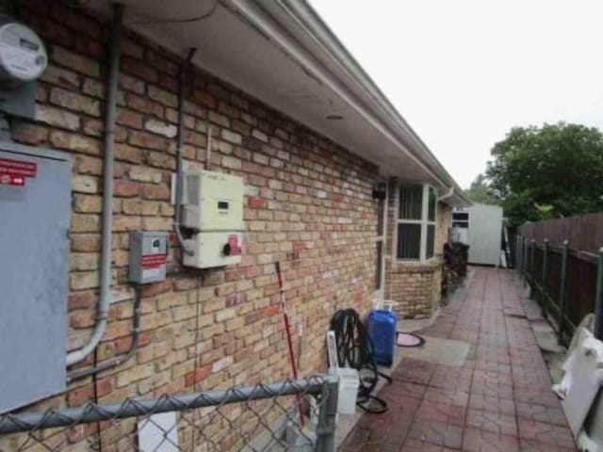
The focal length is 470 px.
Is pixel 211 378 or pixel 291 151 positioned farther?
pixel 291 151

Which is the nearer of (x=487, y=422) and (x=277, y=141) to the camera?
(x=277, y=141)

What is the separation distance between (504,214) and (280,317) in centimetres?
2544

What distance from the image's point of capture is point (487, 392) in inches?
208

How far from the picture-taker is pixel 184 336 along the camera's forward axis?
267 centimetres

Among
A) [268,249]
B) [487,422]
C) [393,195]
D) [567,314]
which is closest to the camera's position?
[268,249]

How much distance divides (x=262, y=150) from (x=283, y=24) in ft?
4.37

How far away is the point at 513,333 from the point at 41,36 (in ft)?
28.1

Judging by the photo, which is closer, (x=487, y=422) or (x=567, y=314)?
(x=487, y=422)

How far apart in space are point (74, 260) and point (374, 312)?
5074mm

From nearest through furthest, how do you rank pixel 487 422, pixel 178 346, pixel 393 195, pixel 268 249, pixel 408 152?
1. pixel 178 346
2. pixel 268 249
3. pixel 487 422
4. pixel 408 152
5. pixel 393 195

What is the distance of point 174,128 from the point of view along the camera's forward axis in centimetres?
252

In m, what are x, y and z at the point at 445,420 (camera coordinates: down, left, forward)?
(1.86, -1.37, 4.47)

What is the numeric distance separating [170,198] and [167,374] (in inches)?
37.6

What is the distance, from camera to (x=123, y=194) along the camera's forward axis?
7.23ft

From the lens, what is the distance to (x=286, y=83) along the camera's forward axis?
10.0ft

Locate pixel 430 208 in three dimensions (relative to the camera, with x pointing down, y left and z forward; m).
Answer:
(-0.36, -2.68, 9.74)

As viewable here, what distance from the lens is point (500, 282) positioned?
16.4m

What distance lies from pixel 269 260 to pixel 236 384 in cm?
95

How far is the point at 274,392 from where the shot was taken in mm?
1560

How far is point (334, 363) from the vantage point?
15.2ft

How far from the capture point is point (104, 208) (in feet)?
6.73

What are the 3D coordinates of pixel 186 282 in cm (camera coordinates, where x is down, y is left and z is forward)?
(32, 66, 266)
